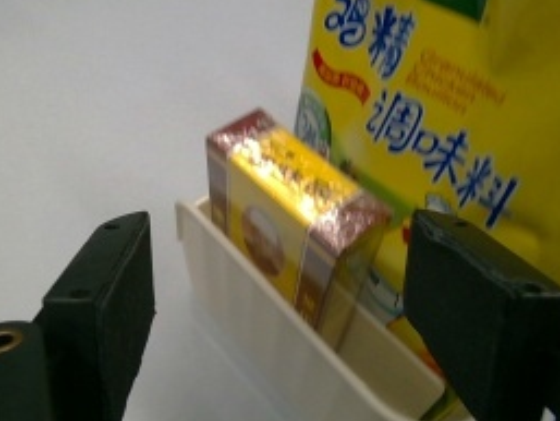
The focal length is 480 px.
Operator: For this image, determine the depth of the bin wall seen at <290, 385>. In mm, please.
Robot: 196 mm.
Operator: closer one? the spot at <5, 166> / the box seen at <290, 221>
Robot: The box seen at <290, 221>.
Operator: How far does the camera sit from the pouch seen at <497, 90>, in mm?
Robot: 131 mm.
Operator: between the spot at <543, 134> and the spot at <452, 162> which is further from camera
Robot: The spot at <452, 162>.
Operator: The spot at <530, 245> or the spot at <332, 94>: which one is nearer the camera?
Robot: The spot at <530, 245>.
